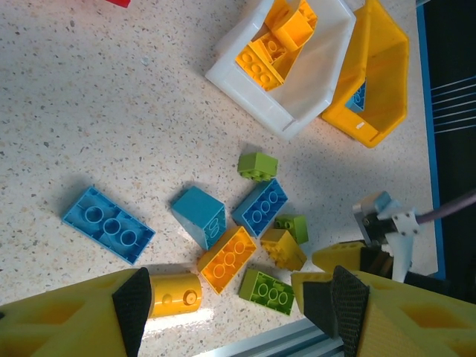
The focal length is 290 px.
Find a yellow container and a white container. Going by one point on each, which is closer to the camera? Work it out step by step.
Yellow container: at (375, 59), depth: about 48.1 cm
White container: at (285, 111), depth: about 31.8 cm
Depths: 31.8 < 48.1
Closer to the camera: white container
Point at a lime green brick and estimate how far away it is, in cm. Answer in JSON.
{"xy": [294, 223], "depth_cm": 33.0}
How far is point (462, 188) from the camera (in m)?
0.649
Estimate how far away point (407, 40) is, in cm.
44.9
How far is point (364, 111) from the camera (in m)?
0.470
